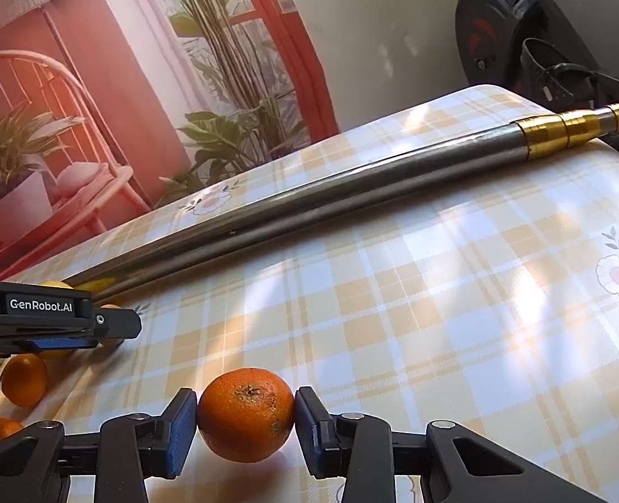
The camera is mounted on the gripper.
- Point to an orange tangerine. Not visible? Then just say "can't see it".
- <246, 413>
- Could you estimate how far the spot at pixel <338, 152> is from the camera?
- 379 millimetres.
- So how far is the spot at pixel <441, 415> from the spot at pixel <105, 329>?
- 183 millimetres.
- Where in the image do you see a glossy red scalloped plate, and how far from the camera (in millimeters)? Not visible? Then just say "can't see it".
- can't see it
